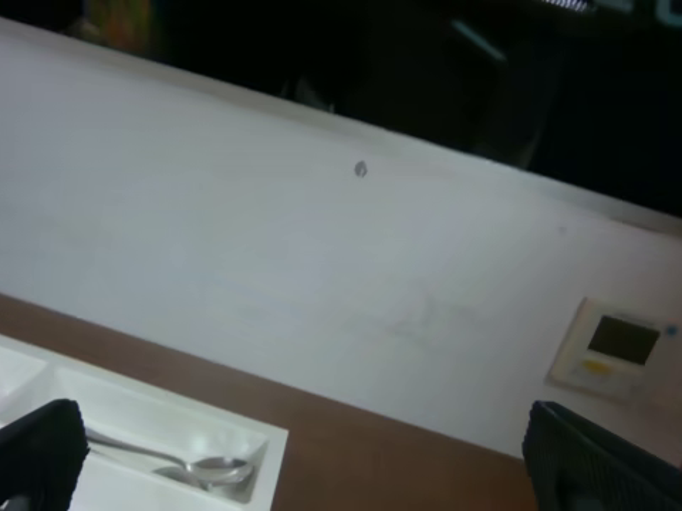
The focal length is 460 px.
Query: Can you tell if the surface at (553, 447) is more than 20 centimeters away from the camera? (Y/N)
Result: N.
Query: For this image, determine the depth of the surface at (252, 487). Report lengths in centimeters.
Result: Measured from the camera, the surface at (252, 487) is 41.7 centimeters away.
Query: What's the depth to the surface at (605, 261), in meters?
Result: From the viewpoint of this photo, the surface at (605, 261) is 0.640 meters away.
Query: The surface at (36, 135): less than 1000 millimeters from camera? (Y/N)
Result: Y.
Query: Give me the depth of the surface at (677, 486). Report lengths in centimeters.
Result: Seen from the camera, the surface at (677, 486) lies at a depth of 6.5 centimeters.
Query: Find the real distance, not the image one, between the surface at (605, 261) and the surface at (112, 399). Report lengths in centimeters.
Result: Straight-line distance, the surface at (605, 261) to the surface at (112, 399): 63.2 centimeters.
